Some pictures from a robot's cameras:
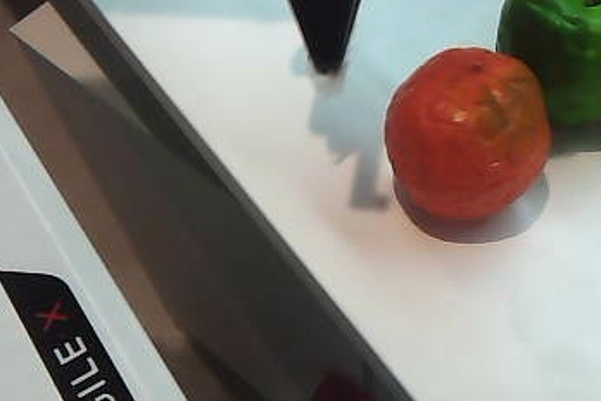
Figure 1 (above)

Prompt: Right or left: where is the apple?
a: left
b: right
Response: b: right

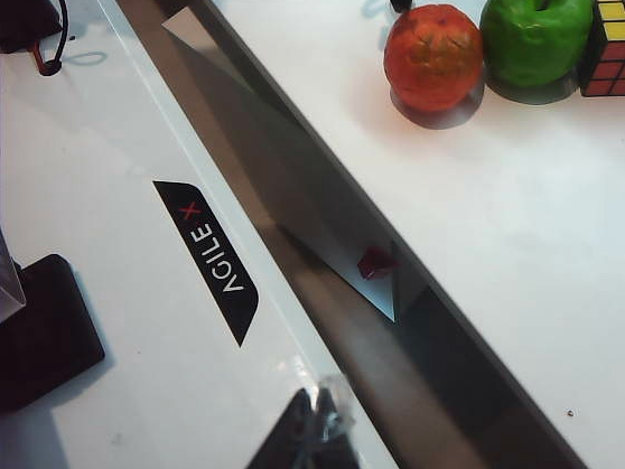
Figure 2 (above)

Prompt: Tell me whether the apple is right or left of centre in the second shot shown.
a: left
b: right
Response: b: right

